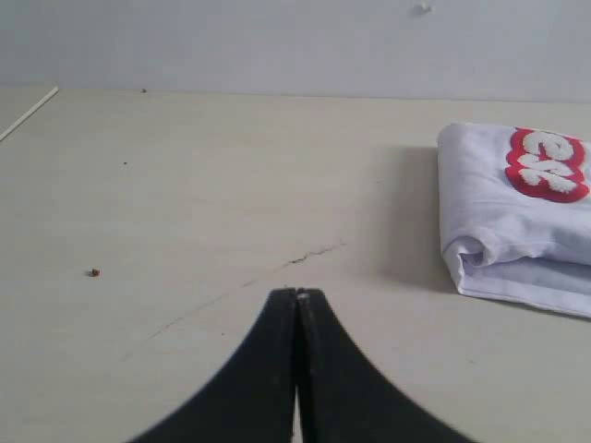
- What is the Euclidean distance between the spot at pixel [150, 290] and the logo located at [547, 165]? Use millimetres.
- Around 371 mm.
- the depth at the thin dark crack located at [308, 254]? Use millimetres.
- Depth: 394 mm.
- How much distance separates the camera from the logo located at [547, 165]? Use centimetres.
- Maybe 42.9 cm.
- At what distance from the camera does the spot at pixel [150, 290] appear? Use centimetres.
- About 35.7 cm from the camera.
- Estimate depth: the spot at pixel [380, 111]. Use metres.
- About 0.638 m.
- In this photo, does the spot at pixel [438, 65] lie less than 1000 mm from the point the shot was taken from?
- Yes
